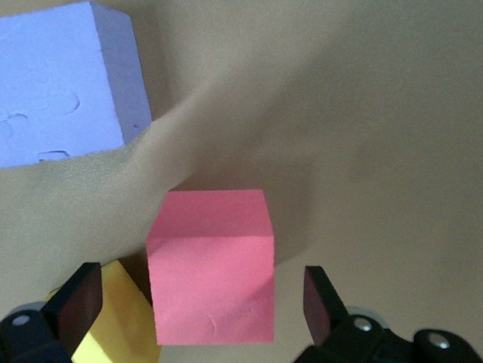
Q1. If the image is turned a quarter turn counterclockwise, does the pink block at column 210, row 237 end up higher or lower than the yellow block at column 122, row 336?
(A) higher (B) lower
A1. A

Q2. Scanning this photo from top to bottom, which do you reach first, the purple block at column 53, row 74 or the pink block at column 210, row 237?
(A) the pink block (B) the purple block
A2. B

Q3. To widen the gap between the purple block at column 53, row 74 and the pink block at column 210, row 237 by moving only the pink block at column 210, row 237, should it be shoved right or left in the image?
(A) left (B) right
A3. B

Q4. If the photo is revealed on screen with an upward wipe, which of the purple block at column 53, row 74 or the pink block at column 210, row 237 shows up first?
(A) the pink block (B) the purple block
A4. A

